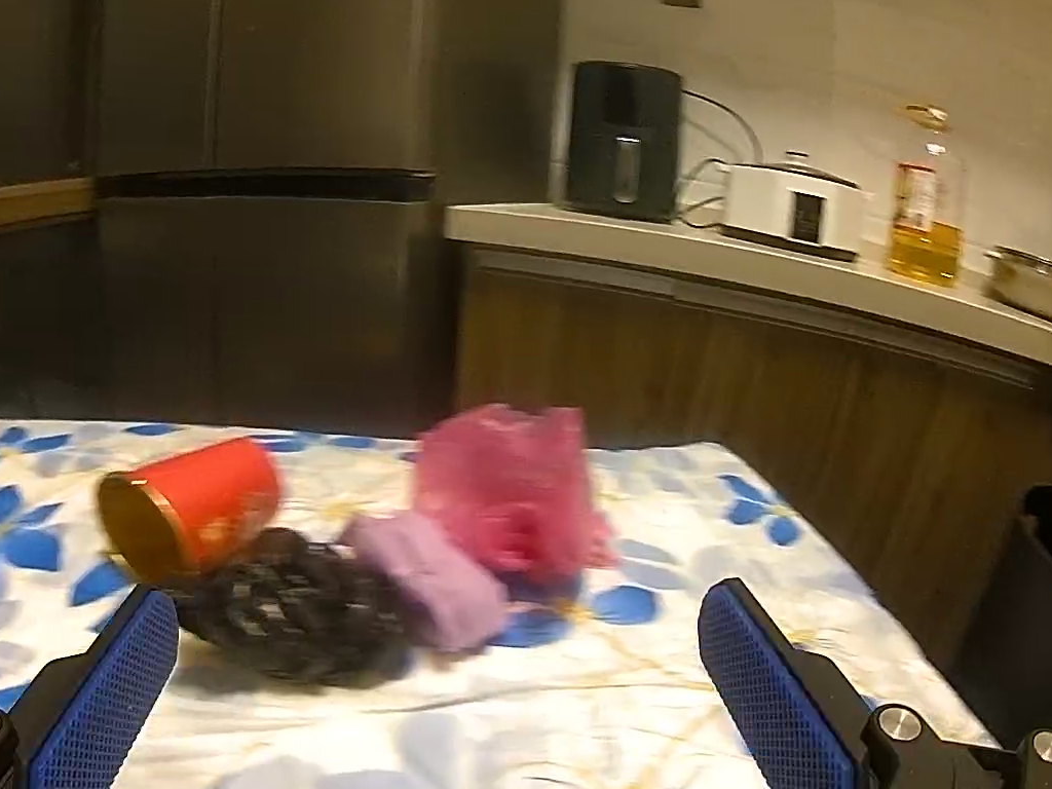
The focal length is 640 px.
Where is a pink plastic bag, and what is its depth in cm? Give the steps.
Pixel: (500, 475)
Endpoints: (486, 406), (523, 576)
Span in pixels = √((523 - 486)² + (576 - 406)²) = 174 px
Physical span ≈ 8.4 cm
Depth = focal length × physical span / span in pixels = 640 × 8.4 / 174 = 30.9 cm
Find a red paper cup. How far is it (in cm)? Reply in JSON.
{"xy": [175, 517], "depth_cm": 26.2}
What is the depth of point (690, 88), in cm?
114.7
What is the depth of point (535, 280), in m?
0.892
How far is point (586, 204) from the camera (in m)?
1.097
